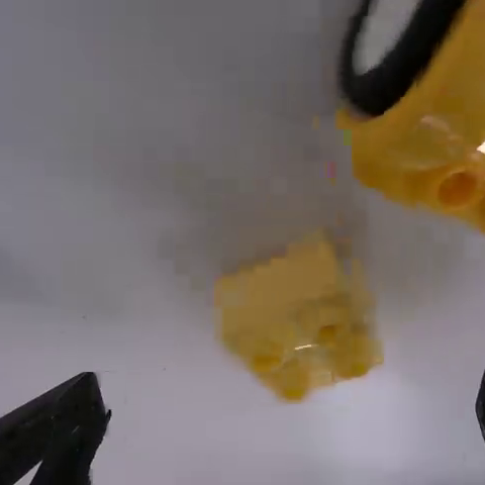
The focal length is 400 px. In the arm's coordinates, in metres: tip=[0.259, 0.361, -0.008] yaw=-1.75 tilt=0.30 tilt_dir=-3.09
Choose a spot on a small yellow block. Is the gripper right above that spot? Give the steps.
Small yellow block: pixel (292, 317)
Spot straight below the gripper: (289, 367)
Error right in the image ≈ 0.001 m
Error up in the image ≈ 0.013 m
Image right, in the arm's axes = (cos(yaw), sin(yaw)) = (cos(-1.75), sin(-1.75)) = (-0.178, -0.984)
Image up, in the arm's axes = (-sin(yaw), cos(yaw)) = (0.984, -0.178)
Move = error right * image right + error up * image up = 0.001 * (-0.178, -0.984) + 0.013 * (0.984, -0.178) = (0.013, -0.003) m
Target = tip + move = (0.259, 0.361) + (0.013, -0.003) = (0.272, 0.358) m
Distance to move = sqrt(0.013^2 + (-0.003)^2) = 0.013 m
Lined up (within 0.02 m)? 0.013 < 0.02, so yes
